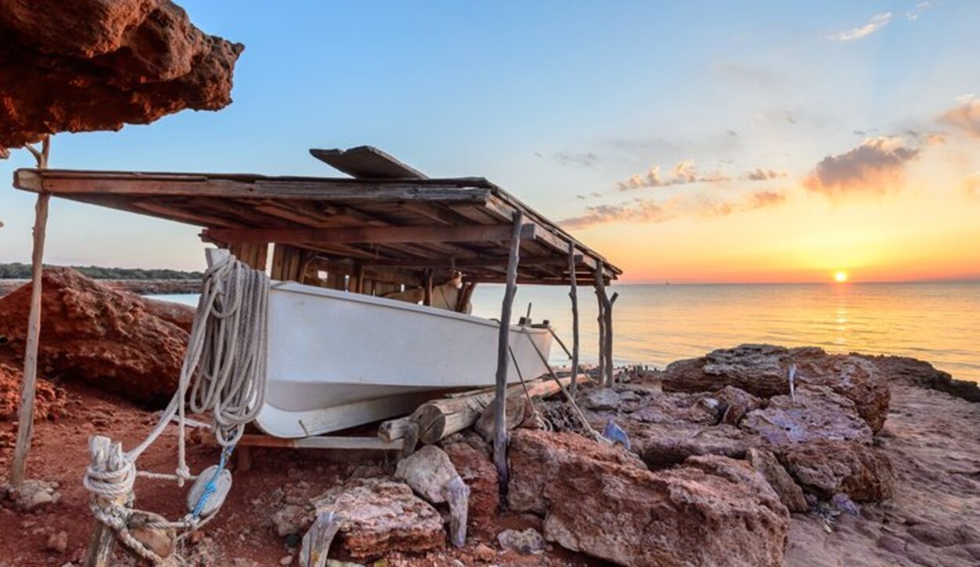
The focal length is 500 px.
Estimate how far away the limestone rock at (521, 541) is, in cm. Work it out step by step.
Endpoints: (497, 541), (544, 541)
Physical size ≈ 35.3 cm
Size in pixels = 544 - 497 = 47 px
Distance from the camera = focal length × physical size / size in pixels = 500 × 35.3 / 47 = 375.5 cm
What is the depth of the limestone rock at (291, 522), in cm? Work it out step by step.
Endpoints: (272, 519), (313, 519)
Physical size ≈ 29.8 cm
Size in pixels = 313 - 272 = 41 px
Distance from the camera = focal length × physical size / size in pixels = 500 × 29.8 / 41 = 363.4 cm
